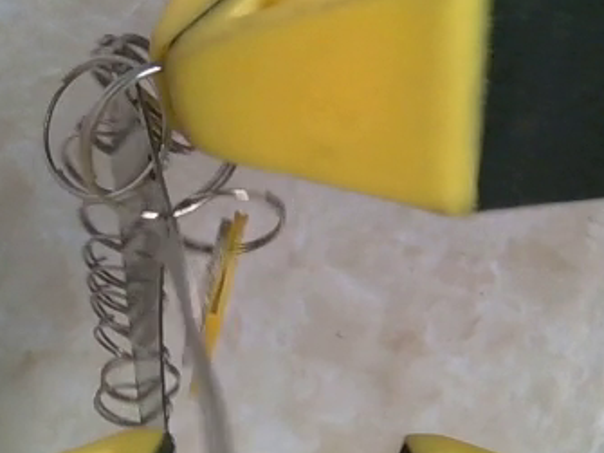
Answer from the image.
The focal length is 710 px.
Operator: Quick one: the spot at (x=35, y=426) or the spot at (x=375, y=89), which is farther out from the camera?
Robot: spot at (x=35, y=426)
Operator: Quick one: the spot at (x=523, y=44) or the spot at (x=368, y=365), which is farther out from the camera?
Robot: spot at (x=368, y=365)
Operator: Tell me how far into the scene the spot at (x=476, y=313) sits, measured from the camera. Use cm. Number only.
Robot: 44.8
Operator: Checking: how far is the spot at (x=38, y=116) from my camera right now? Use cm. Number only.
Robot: 50.1
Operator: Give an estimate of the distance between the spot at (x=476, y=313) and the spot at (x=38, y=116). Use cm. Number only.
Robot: 33.1
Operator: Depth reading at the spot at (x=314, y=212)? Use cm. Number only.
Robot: 48.0
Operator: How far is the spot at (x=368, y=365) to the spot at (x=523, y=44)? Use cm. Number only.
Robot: 35.1
